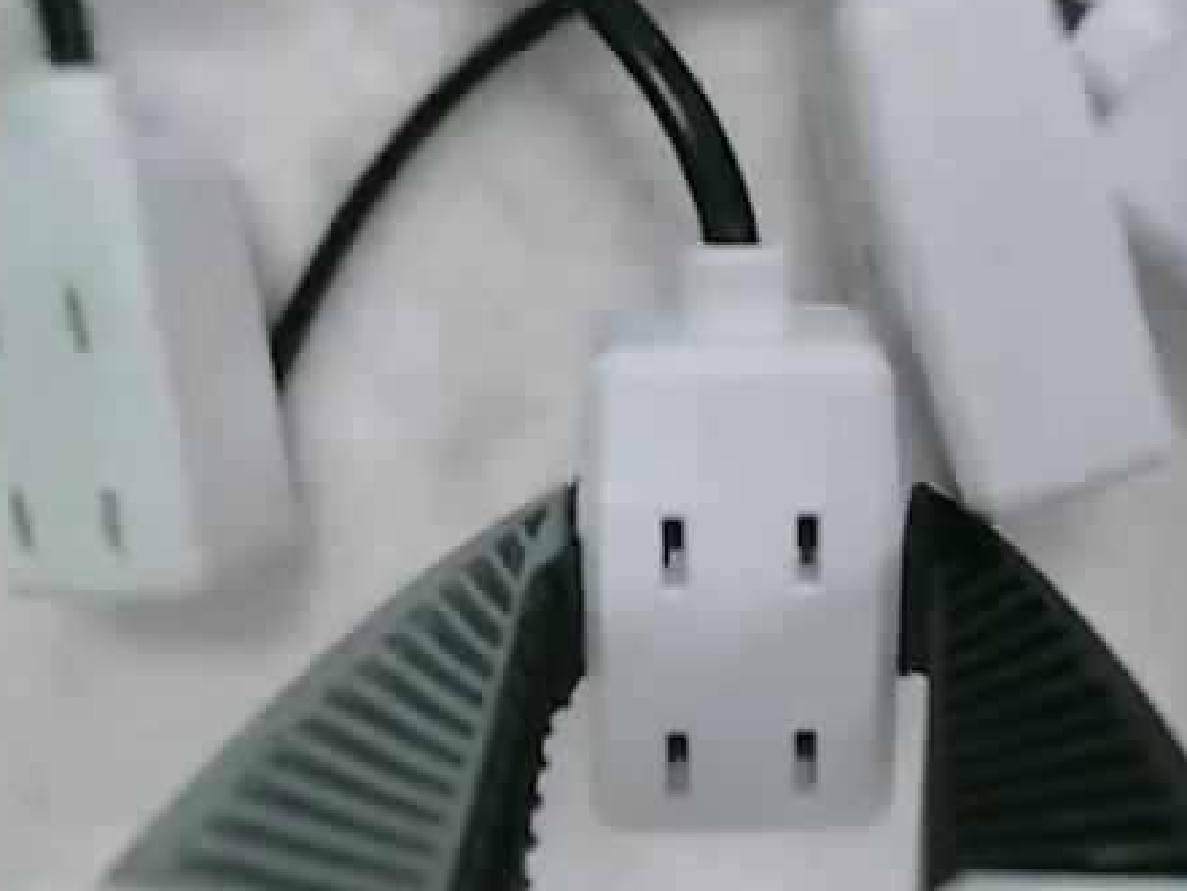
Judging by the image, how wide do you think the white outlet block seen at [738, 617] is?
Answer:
1.1 inches
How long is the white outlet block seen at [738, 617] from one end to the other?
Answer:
2.1 inches
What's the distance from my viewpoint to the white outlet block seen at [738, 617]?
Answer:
4.3 inches
